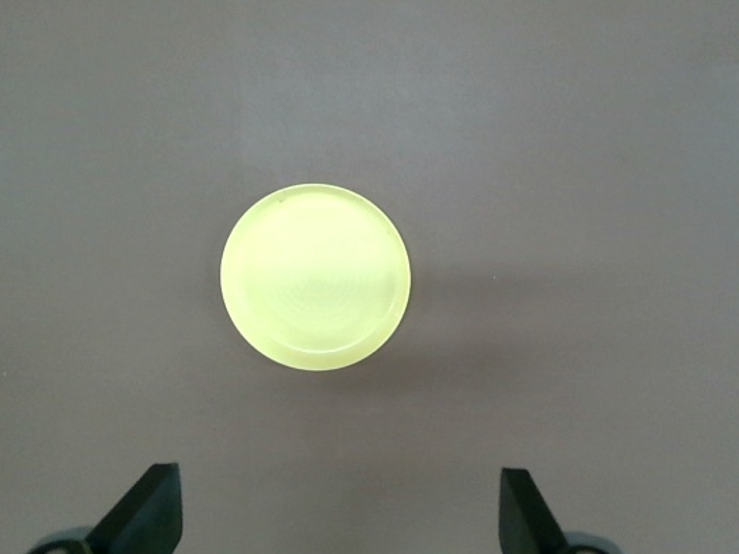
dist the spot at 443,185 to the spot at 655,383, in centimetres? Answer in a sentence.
The actual distance between the spot at 443,185 and the spot at 655,383 is close to 30.6 cm.
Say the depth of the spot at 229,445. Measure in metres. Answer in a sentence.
The range from the camera to the spot at 229,445 is 0.580 m.
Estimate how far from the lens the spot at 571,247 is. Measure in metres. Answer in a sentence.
Looking through the camera, the spot at 571,247 is about 0.541 m away.
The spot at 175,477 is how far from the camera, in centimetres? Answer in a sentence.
The spot at 175,477 appears at a camera distance of 14.9 cm.
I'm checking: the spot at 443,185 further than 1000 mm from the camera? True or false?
False
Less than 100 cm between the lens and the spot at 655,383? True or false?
True
